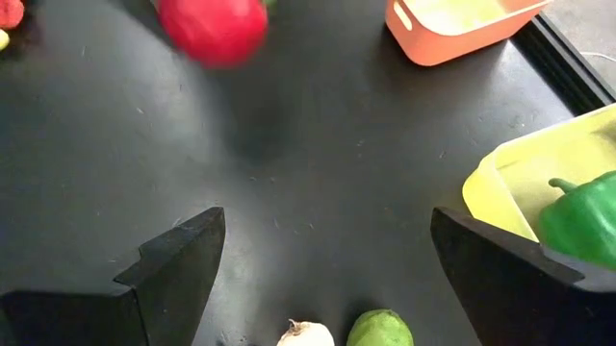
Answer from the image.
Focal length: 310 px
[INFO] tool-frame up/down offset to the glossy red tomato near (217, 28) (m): 0.070 up
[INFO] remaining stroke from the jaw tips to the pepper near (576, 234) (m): 0.101
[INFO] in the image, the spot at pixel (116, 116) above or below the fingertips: above
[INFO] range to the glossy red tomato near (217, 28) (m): 0.177
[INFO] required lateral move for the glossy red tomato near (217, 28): left
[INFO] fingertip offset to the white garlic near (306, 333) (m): 0.011 left, then 0.123 down, then 0.065 forward
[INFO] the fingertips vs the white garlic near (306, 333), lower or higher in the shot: higher
